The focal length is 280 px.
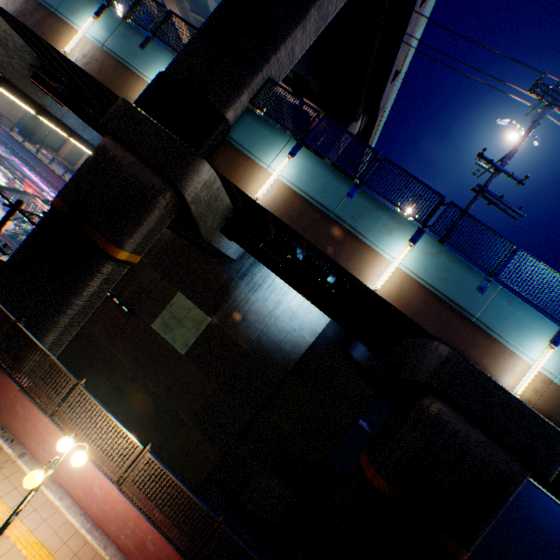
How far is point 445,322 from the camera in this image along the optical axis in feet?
29.1

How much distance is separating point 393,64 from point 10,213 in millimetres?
22842

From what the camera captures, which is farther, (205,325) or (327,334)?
(327,334)

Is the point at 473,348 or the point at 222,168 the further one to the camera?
the point at 222,168

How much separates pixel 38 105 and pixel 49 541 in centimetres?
2262

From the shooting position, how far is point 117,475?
7.02 metres

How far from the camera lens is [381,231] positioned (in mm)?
9305

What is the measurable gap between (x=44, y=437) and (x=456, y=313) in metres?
12.2

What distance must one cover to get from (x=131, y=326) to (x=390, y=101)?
29574 millimetres

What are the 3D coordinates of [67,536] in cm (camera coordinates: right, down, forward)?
(-486, 589, 642)

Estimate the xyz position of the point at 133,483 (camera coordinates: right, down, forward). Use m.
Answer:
(-3.64, 5.05, 6.96)

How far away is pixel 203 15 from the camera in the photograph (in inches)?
1168

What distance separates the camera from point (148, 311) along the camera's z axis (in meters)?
19.0

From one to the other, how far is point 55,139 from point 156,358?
67.6 m

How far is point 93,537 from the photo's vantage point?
673cm

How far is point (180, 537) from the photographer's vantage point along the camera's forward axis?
7059mm

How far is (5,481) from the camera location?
6500 millimetres

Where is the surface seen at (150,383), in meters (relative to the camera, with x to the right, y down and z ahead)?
(-8.55, 6.87, 18.55)

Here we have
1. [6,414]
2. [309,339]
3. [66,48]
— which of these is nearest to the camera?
[6,414]

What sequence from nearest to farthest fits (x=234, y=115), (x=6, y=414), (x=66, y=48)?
(x=6, y=414) → (x=234, y=115) → (x=66, y=48)

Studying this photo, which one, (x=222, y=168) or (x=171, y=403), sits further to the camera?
(x=171, y=403)

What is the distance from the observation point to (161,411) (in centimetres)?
1831

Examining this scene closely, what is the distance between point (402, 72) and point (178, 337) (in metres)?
27.0
